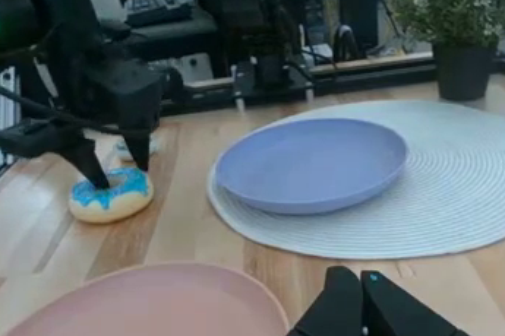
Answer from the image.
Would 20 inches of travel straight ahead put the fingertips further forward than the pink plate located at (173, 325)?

Yep

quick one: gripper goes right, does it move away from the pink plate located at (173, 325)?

Yep

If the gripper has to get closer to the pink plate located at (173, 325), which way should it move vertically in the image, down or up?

Down

